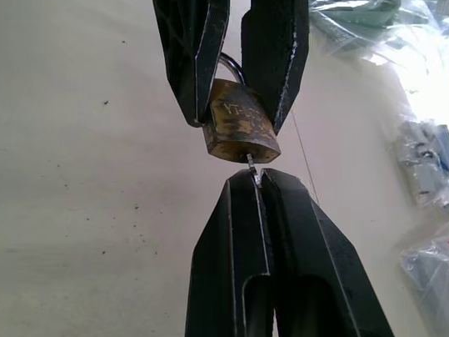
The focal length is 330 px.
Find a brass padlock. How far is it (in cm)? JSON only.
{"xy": [238, 128], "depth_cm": 9.2}
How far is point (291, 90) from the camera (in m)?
0.10
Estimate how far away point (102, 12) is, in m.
0.22
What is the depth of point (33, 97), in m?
0.17
